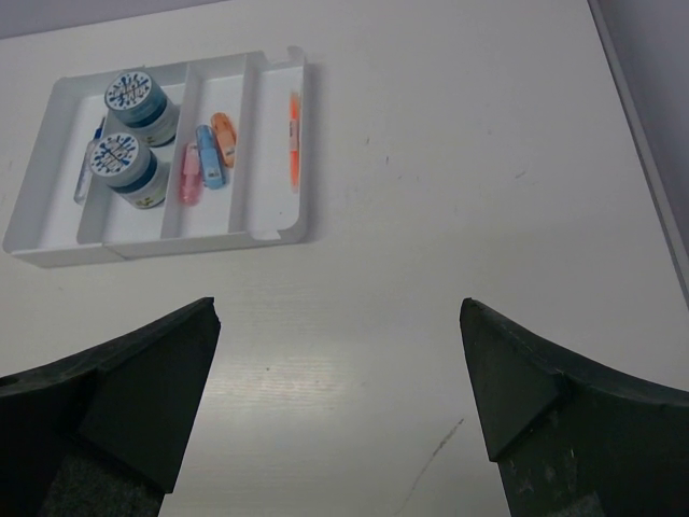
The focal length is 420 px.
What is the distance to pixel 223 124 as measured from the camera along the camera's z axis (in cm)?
53.4

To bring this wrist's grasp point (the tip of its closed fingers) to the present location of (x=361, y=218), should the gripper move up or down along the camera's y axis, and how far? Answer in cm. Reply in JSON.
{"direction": "up", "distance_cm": 6.1}

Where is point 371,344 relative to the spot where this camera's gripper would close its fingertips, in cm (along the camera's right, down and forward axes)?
(2.4, 6.8, 26.8)

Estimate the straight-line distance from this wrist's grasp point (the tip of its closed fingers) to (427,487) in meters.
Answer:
0.290

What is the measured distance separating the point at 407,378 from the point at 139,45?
0.623 m

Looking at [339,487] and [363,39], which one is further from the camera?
[363,39]

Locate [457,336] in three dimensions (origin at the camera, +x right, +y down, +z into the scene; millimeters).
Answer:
(99, 78, 407)

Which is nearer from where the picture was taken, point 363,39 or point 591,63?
point 591,63

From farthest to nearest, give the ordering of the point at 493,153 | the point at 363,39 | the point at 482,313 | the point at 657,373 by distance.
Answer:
the point at 363,39 → the point at 493,153 → the point at 657,373 → the point at 482,313

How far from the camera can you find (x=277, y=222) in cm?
48.2

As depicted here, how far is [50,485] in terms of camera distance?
0.231 feet

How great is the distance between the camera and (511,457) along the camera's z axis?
0.333ft

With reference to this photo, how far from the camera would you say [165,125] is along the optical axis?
0.529 m

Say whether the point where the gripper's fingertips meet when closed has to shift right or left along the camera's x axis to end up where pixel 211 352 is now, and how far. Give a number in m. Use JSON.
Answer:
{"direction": "left", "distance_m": 0.044}

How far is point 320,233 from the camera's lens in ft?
1.545

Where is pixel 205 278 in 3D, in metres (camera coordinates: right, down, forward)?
(-0.167, 0.026, 0.473)

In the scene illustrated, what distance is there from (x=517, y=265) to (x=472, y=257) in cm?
4.5

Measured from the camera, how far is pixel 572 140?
0.464 m

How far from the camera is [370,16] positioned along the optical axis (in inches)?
22.99

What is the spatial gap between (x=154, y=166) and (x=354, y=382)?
33.2 centimetres

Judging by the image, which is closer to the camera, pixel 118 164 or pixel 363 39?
pixel 118 164

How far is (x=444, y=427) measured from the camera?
14.95 inches

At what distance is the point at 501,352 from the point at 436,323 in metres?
0.312

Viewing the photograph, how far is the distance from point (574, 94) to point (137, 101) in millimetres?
509

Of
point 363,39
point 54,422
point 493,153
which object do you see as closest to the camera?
point 54,422

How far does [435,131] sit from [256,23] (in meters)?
0.331

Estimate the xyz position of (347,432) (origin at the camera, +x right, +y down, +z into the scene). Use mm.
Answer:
(-6, 164, 391)
